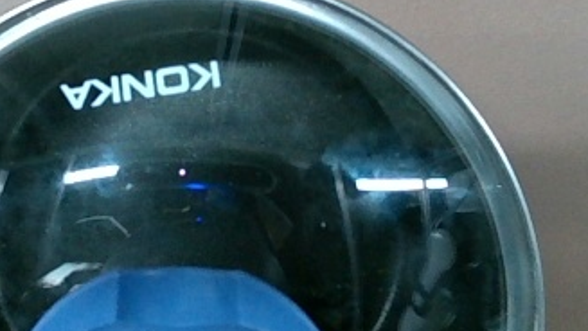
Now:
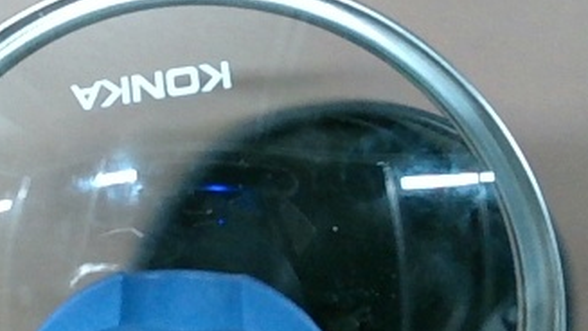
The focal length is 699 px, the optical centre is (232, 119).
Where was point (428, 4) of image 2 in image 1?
out of view
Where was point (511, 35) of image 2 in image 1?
out of view
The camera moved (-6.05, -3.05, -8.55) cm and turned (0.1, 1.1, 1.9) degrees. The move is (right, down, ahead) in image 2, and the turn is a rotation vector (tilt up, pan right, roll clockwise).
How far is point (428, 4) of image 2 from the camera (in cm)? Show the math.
Match in image 1: out of view, so can't triangulate
Estimated depth ≈ 33.7 cm
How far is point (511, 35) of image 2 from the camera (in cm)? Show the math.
Match in image 1: out of view, so can't triangulate
Estimated depth ≈ 34.0 cm
